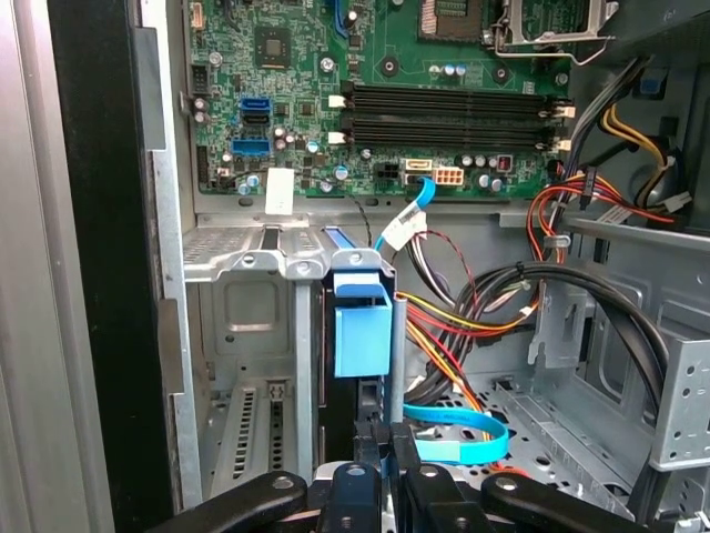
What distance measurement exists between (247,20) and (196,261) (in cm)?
17.0

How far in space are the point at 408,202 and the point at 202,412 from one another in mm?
187

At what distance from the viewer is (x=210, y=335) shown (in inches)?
12.06

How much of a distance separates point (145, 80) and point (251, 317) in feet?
0.68

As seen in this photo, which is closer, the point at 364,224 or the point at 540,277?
the point at 540,277

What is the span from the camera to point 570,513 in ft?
0.30

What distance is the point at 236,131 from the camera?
0.871ft

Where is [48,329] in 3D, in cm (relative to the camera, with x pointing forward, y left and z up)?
(29.2, 20.7, -3.8)

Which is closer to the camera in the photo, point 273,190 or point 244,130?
point 273,190

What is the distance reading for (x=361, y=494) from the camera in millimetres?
99

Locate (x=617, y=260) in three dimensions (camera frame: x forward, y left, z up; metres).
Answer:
(0.257, -0.155, 0.007)

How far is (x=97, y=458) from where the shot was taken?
0.32 m

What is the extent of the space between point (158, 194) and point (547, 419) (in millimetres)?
293

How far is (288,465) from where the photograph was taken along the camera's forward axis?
22.3 cm

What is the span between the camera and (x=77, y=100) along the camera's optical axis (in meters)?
0.11

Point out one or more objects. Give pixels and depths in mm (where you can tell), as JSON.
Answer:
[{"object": "flat blue cable", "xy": [487, 450]}, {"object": "disk", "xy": [363, 324], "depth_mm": 158}, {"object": "metal drive cage", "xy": [250, 265], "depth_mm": 146}]

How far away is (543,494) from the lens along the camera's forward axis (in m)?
0.10

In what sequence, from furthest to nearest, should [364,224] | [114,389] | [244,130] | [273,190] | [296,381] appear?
[364,224], [244,130], [273,190], [296,381], [114,389]
